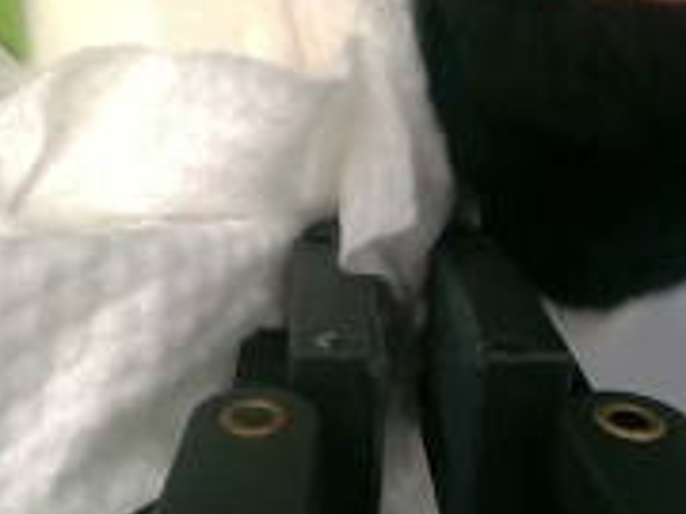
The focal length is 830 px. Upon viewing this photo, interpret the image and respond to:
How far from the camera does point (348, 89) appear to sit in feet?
0.324

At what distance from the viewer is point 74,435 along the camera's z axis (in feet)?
0.295

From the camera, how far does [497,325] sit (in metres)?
0.079

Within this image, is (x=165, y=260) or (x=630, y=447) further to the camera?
(x=165, y=260)

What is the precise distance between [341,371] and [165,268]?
27 mm

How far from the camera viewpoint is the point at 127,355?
91mm

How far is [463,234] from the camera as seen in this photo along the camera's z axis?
0.321ft

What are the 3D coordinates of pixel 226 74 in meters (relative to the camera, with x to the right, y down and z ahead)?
(-0.014, -0.022, 0.098)

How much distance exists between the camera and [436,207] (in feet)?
0.318

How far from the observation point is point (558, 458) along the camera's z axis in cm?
7.1

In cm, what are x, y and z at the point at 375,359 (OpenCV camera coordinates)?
(0.3, 0.9, 7.6)

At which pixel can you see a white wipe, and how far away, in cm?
(74, 264), 8.9 cm

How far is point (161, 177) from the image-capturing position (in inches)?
3.84

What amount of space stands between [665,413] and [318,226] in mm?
49

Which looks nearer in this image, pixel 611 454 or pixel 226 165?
pixel 611 454
